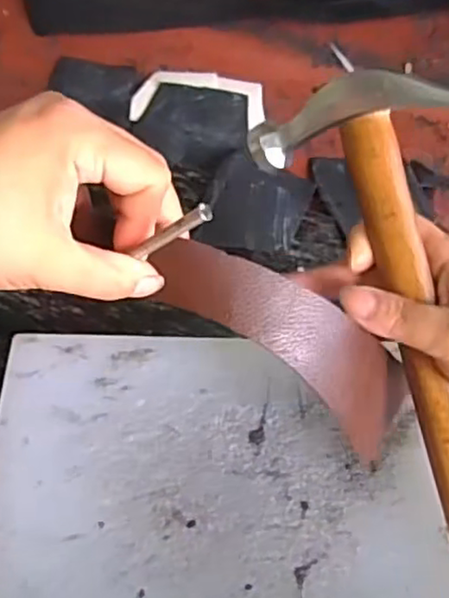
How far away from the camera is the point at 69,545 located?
39.1cm

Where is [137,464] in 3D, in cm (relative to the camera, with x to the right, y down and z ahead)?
(-5.3, 10.0, 40.8)

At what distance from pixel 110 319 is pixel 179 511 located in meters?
0.152

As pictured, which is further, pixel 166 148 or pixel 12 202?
pixel 166 148

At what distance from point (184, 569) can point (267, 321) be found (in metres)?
0.169

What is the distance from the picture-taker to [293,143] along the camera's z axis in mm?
333

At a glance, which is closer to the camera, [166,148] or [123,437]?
[123,437]

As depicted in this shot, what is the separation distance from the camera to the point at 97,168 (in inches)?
10.06

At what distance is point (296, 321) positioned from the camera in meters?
0.304

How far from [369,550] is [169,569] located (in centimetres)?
11.4

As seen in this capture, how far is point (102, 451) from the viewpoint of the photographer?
0.412 metres

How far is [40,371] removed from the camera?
1.438 feet

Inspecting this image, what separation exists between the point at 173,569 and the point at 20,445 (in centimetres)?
12.0

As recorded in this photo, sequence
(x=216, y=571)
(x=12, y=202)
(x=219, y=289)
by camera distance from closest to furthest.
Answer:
(x=12, y=202), (x=219, y=289), (x=216, y=571)

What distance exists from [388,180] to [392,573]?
0.222 m

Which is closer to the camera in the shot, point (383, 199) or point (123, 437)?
point (383, 199)

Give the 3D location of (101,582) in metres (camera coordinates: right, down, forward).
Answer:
(-0.069, 0.159, 0.381)

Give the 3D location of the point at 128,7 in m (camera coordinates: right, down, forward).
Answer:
(-0.095, -0.287, 0.650)

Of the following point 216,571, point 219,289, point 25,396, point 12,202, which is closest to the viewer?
point 12,202

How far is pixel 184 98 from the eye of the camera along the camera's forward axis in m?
0.584

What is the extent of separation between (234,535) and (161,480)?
0.054m

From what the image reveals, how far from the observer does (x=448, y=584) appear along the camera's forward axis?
0.373 m

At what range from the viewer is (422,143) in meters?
0.561
